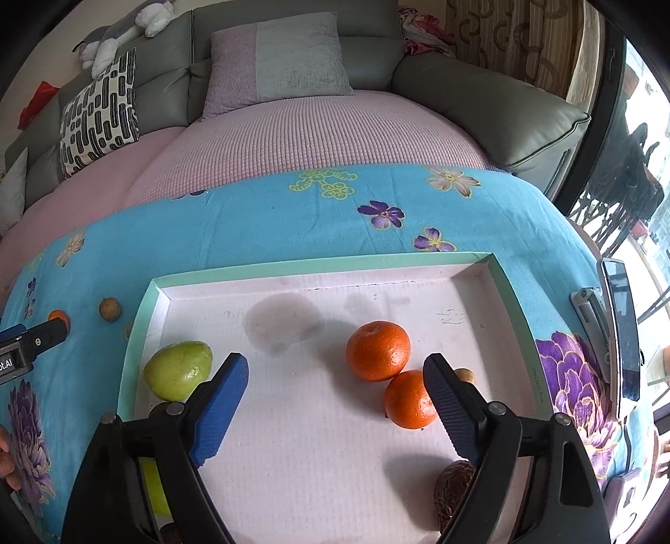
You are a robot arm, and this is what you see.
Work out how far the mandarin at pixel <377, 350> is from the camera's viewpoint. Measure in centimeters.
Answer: About 13.9cm.
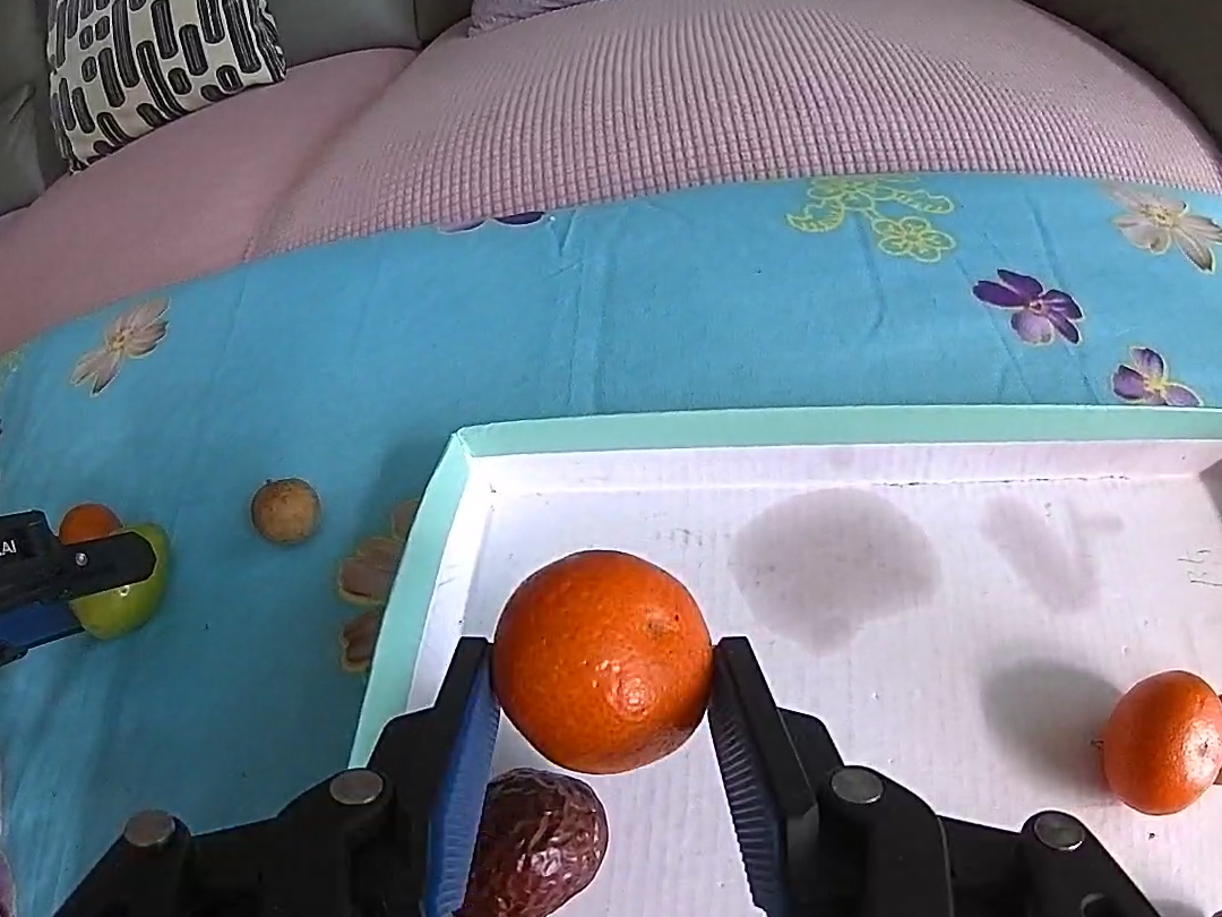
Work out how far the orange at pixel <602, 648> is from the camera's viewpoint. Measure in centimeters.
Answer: About 10.4cm.
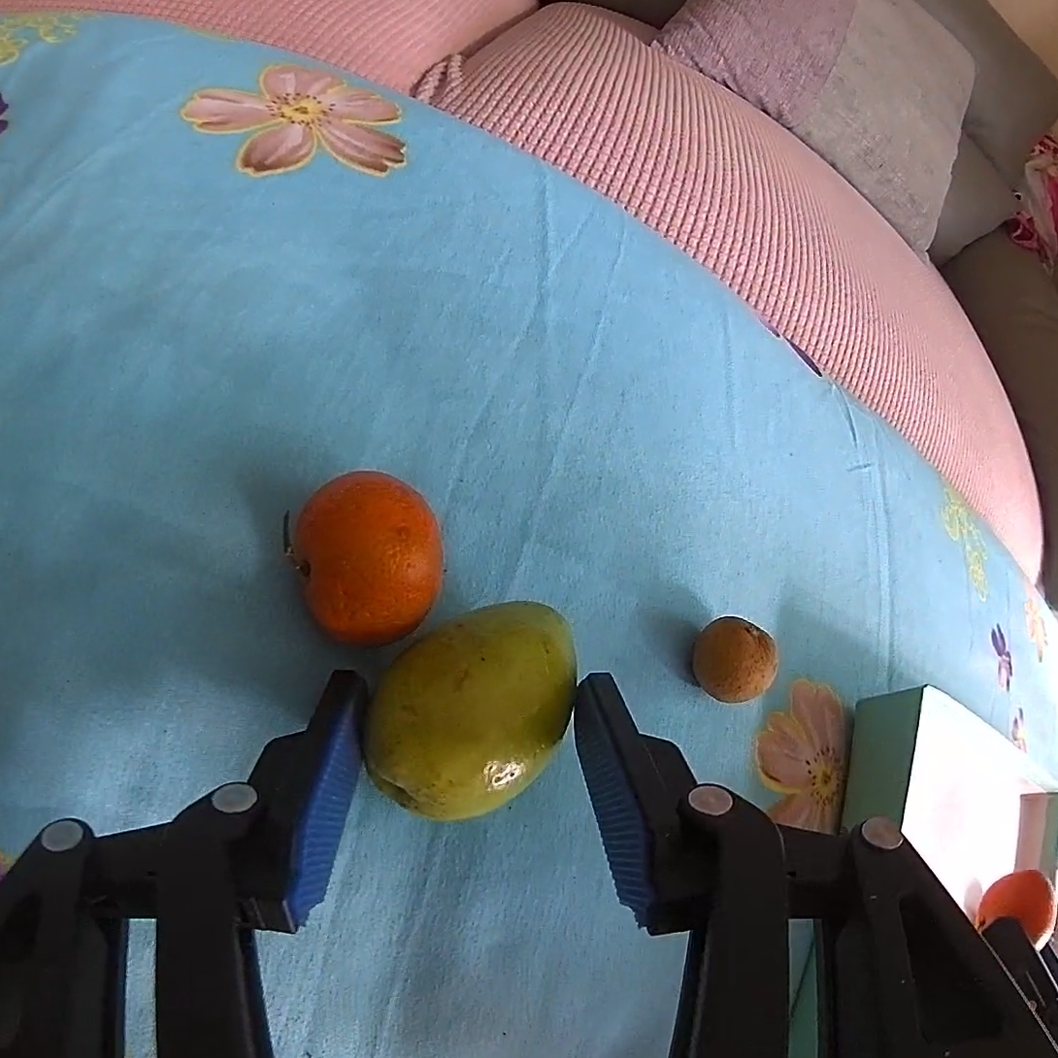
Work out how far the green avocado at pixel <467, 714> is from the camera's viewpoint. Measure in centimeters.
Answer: About 9.9cm.
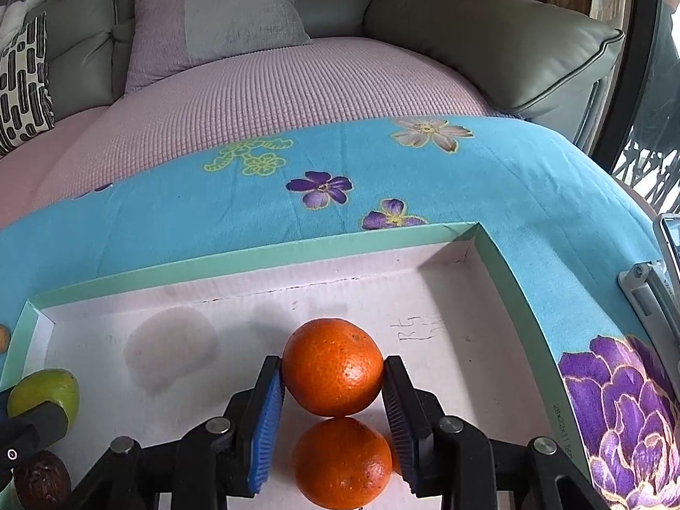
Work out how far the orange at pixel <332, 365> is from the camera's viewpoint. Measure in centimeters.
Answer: About 10.5cm.
